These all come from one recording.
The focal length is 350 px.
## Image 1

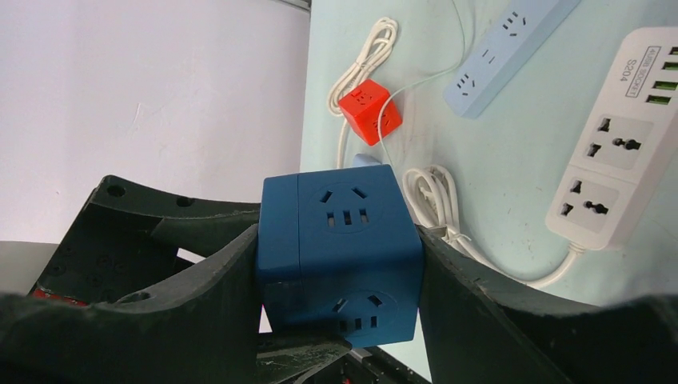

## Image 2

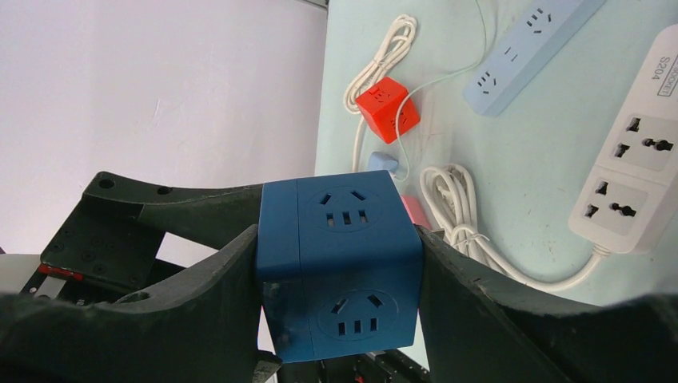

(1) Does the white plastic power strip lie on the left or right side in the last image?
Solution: right
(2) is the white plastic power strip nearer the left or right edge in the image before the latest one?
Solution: right
